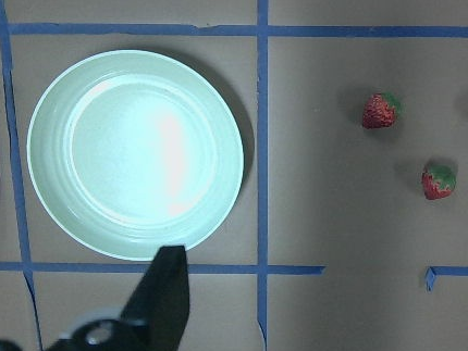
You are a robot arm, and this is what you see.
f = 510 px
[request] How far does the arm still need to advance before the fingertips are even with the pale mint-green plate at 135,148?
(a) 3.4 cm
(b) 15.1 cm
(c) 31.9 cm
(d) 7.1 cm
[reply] (c)
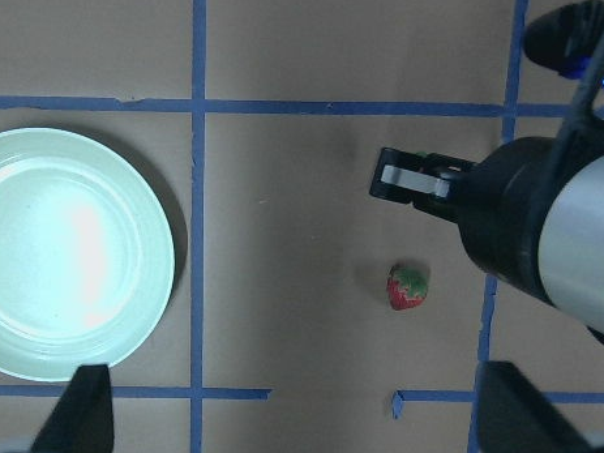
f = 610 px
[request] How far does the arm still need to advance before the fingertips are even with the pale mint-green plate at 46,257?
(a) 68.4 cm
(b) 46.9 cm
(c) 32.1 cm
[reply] (c)
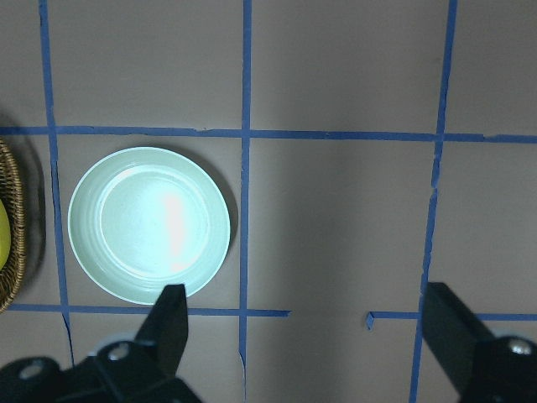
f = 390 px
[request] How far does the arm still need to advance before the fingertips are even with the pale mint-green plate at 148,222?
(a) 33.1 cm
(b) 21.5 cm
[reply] (a)
